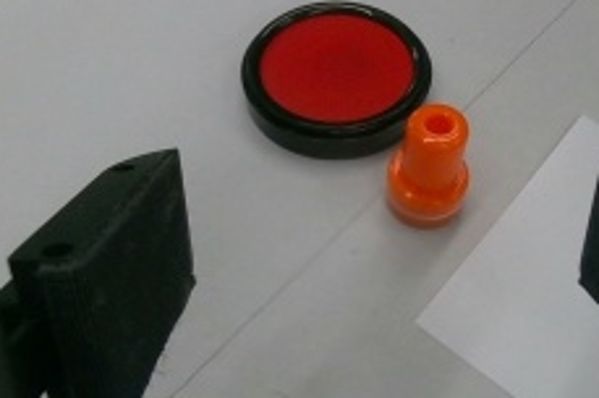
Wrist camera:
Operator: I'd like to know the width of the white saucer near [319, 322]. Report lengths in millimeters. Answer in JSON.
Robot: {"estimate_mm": null}
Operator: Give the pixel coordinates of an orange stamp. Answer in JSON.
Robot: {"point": [430, 166]}
